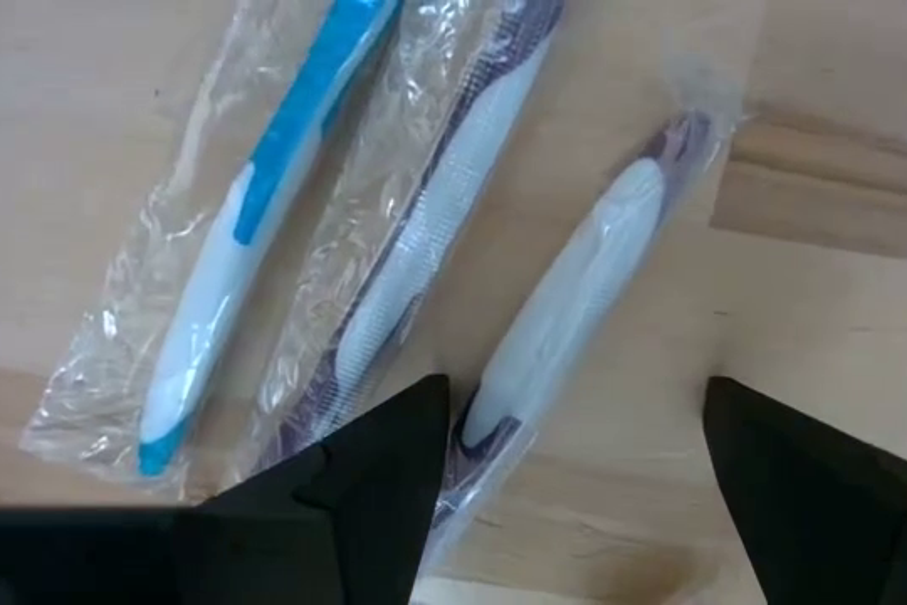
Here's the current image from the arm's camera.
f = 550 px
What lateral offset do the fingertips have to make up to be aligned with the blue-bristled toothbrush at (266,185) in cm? Left: 5.3 cm.
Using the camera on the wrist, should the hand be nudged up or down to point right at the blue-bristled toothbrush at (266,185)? Up.
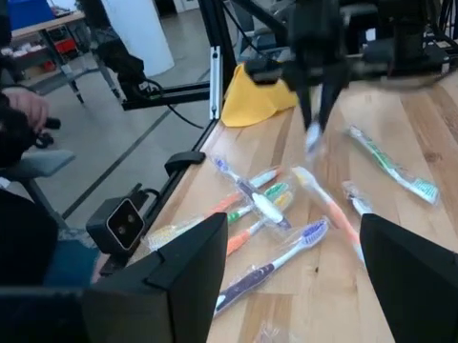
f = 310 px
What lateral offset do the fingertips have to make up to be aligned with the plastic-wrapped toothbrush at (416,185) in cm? Right: 14.5 cm.
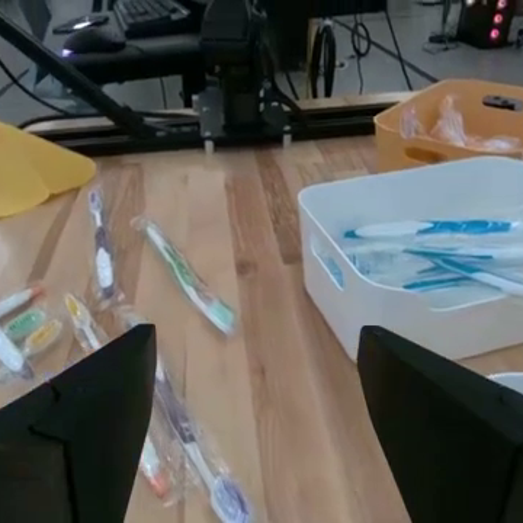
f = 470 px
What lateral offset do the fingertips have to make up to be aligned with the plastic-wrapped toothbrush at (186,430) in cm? Left: 2.8 cm.
